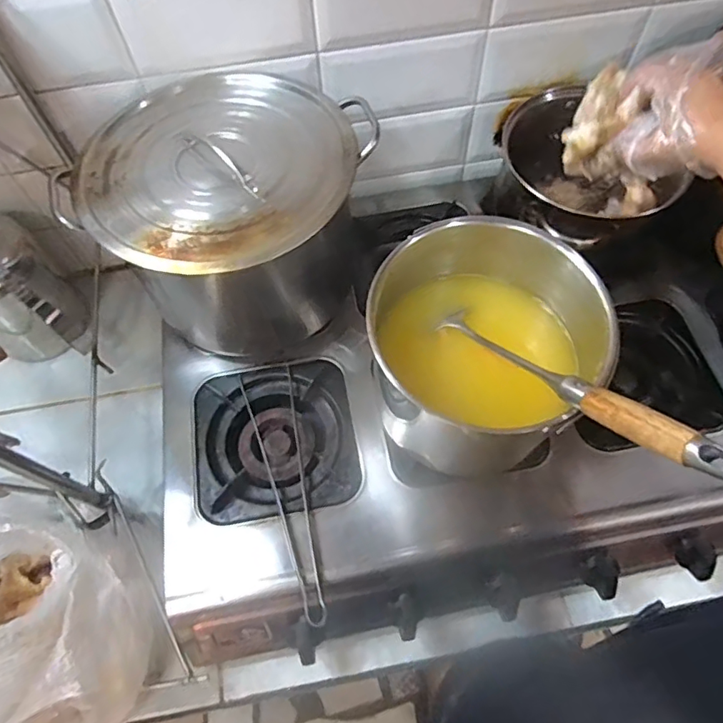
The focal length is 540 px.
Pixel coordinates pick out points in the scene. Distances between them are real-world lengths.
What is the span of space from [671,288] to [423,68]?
416 millimetres

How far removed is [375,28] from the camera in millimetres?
604

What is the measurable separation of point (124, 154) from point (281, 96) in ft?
0.565

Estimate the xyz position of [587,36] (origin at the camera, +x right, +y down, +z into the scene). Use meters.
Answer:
(0.272, -0.391, 0.651)

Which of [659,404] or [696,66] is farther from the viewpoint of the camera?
[659,404]

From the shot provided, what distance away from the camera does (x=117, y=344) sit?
2.612 feet

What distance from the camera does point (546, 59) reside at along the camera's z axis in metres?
0.668

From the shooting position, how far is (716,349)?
2.122 ft

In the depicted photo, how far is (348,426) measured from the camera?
0.631m

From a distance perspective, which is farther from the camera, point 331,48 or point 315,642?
point 331,48

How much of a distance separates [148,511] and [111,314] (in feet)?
1.017

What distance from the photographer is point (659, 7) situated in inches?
25.00

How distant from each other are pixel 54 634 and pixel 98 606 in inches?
1.98

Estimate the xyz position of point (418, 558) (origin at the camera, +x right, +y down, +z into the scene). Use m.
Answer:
(0.060, 0.210, 0.577)

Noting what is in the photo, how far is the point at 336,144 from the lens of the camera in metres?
0.547

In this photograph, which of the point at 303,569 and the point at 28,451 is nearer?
the point at 303,569

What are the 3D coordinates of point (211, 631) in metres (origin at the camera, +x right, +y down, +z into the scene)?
(-0.156, 0.282, 0.565)

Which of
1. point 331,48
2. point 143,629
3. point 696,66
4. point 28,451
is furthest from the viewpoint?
point 28,451

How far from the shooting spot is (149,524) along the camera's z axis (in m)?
0.682

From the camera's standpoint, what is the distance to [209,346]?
2.151 feet

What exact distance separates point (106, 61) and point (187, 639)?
618mm

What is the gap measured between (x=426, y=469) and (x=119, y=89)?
1.798 feet

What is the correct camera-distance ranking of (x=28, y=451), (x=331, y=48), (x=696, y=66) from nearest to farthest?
1. (x=696, y=66)
2. (x=331, y=48)
3. (x=28, y=451)
